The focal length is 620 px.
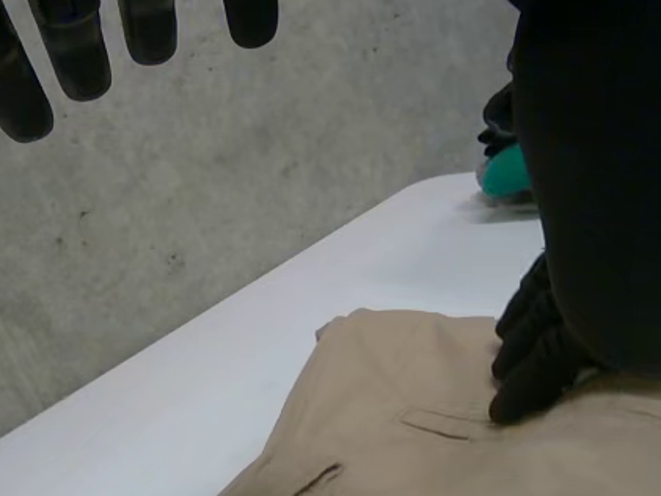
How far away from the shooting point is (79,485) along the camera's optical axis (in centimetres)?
43.5

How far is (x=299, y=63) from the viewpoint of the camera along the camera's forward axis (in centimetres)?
84.4

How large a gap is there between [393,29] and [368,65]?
3.24 inches

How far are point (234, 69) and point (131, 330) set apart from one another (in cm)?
34.8

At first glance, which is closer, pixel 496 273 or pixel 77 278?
pixel 496 273

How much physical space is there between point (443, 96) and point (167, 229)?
1.786 ft

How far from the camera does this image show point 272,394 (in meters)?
0.47

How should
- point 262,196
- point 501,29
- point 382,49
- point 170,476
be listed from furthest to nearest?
point 501,29 > point 382,49 > point 262,196 > point 170,476

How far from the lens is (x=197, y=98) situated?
2.428 feet

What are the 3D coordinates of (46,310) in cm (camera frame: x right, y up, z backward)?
(-29.9, -6.5, -62.0)

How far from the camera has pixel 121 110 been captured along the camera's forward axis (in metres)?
0.68

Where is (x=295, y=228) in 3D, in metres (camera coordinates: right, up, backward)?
(-0.048, 0.026, -0.839)

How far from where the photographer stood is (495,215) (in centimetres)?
68.6

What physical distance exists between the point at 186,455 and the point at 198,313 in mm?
326

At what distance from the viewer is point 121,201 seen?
677mm

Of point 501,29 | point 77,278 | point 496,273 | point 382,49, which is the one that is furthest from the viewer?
point 501,29

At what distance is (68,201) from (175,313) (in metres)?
0.18

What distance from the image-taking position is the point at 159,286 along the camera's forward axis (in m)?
0.71

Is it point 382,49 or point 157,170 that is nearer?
point 157,170

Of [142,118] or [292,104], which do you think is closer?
[142,118]

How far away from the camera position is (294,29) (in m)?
0.84

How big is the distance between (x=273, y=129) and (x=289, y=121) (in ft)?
0.09

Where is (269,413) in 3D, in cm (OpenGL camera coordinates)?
(-4.5, -12.1, -44.4)
